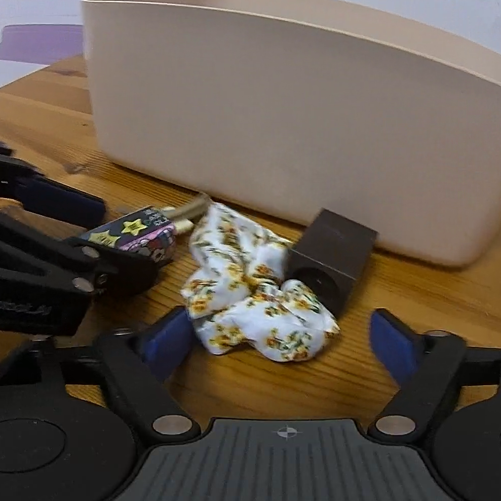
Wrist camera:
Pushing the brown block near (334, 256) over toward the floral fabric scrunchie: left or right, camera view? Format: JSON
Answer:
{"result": "left"}
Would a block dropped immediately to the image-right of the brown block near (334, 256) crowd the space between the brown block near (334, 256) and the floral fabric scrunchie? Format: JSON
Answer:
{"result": "no"}
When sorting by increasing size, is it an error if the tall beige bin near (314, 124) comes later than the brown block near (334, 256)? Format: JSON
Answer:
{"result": "no"}
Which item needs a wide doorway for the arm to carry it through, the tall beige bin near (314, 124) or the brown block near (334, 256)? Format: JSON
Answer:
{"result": "the tall beige bin"}
